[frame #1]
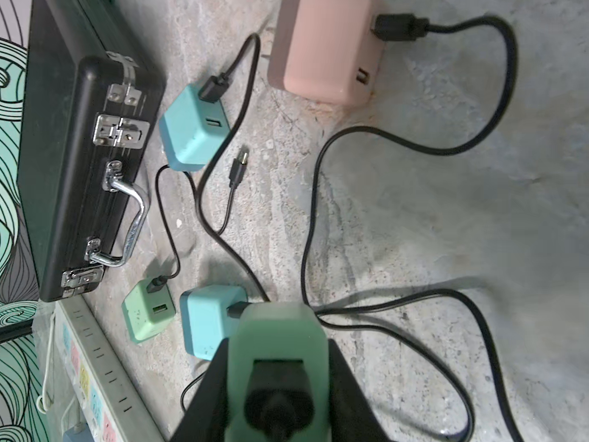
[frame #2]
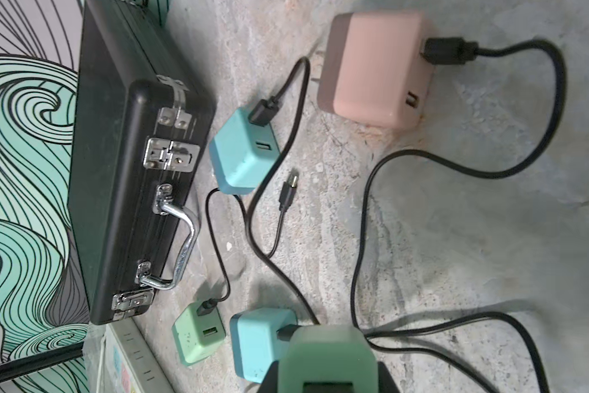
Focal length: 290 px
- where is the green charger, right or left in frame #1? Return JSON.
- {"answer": "left"}
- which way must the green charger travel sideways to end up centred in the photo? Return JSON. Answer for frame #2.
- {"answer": "right"}
